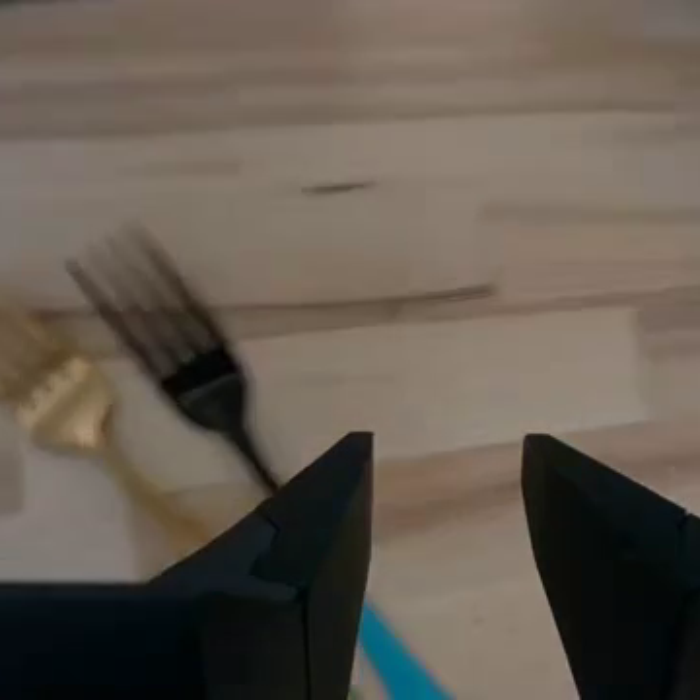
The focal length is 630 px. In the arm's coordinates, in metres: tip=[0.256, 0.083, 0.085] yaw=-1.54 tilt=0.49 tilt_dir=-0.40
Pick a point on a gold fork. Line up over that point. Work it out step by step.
Gold fork: at (30, 368)
Going straight down, the gripper lands at: (365, 442)
Offset right in the picture ~ -0.101 m
Offset up in the picture ~ 0.023 m
Picture right, in the arm's axes = (cos(yaw), sin(yaw)) = (cos(-1.54), sin(-1.54)) = (0.031, -1.000)
Picture up, in the arm's axes = (-sin(yaw), cos(yaw)) = (1.000, 0.031)
Move = offset right * picture right + offset up * picture up = -0.101 * (0.031, -1.000) + 0.023 * (1.000, 0.031) = (0.020, 0.102) m
New position = tip + move = (0.256, 0.083) + (0.020, 0.102) = (0.276, 0.185) m
Distance to move = sqrt(0.020**2 + 0.102**2) = 0.104 m
Lined up already (within 0.02 m)? 0.104 >= 0.02, so no
